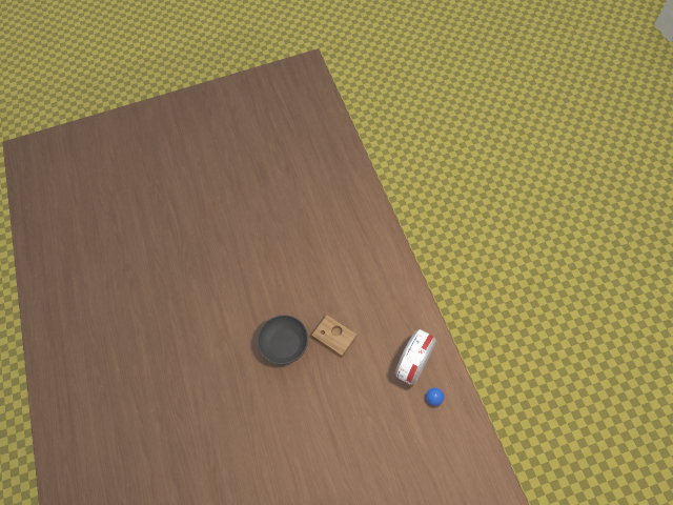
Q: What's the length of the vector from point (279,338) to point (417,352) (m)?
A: 0.248 m.
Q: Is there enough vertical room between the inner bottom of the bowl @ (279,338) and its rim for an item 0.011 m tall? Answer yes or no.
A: Yes.
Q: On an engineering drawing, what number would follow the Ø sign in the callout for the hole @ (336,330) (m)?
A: 0.019 m.
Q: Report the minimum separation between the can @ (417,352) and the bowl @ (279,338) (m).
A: 0.152 m.
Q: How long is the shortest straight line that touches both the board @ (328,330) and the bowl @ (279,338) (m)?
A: 0.008 m.
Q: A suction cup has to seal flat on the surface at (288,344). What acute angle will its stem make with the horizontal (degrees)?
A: 90 deg.
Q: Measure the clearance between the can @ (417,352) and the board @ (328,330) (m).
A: 0.089 m.
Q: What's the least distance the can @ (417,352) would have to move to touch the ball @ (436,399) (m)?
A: 0.023 m.
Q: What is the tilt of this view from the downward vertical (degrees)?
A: 27 deg.
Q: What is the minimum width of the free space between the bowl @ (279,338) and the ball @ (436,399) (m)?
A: 0.209 m.
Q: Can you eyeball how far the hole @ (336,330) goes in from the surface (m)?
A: 0.012 m.
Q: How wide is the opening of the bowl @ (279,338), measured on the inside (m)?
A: 0.083 m.
